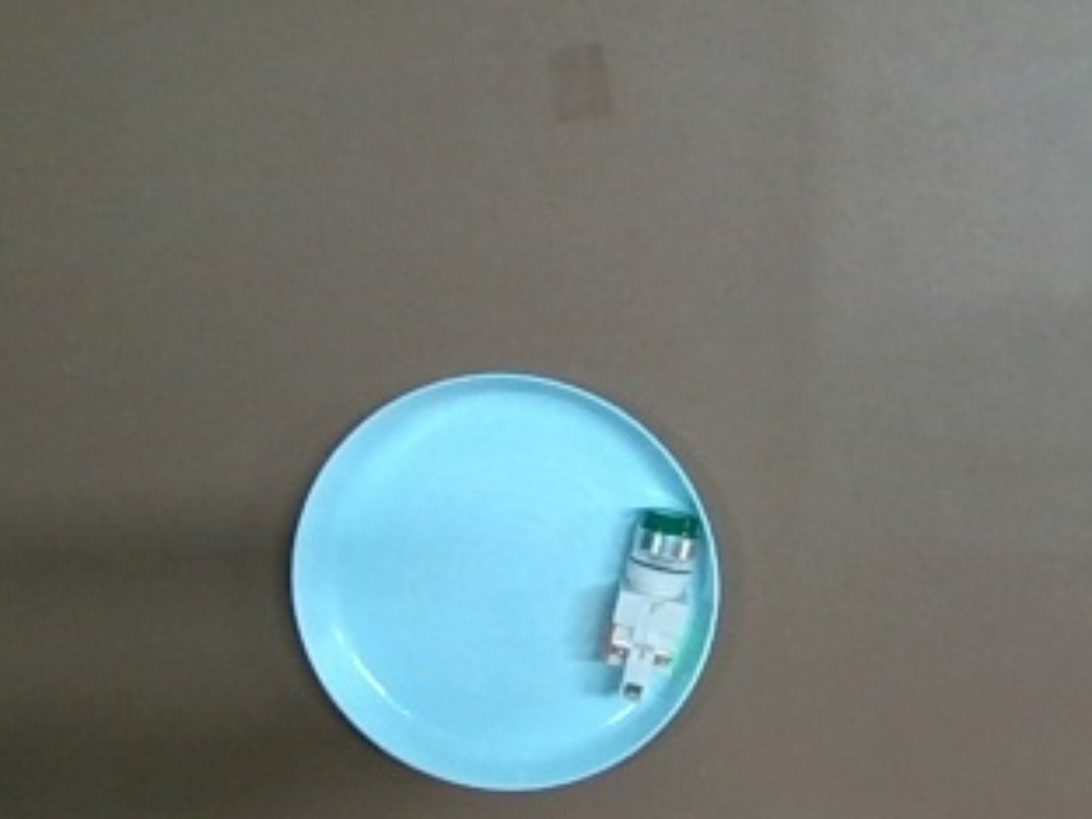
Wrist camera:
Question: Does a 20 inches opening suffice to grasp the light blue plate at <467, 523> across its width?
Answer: Yep

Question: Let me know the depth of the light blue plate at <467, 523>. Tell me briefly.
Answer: The light blue plate at <467, 523> appears at a camera distance of 23.5 inches.

